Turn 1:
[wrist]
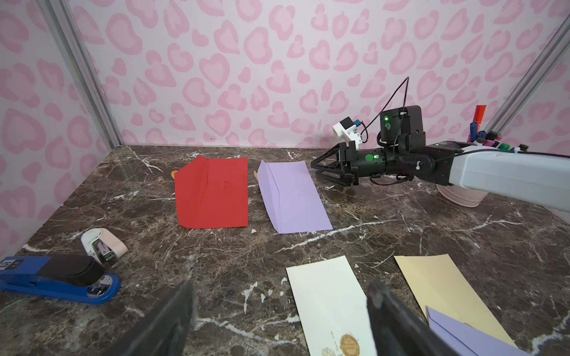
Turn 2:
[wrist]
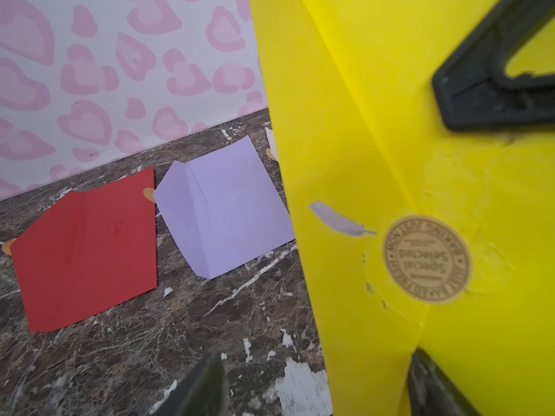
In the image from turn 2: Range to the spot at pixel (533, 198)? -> 6.0 cm.
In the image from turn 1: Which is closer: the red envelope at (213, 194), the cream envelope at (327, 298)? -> The cream envelope sits closer.
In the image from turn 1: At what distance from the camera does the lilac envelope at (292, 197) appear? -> Roughly 44.8 cm.
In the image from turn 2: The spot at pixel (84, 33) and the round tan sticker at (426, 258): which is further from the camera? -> The spot at pixel (84, 33) is further.
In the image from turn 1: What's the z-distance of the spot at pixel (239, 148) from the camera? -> Around 57.3 cm.
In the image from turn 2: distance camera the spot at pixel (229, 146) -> It's roughly 48.2 cm from the lens.
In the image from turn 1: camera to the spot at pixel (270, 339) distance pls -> I'd estimate 25.6 cm.
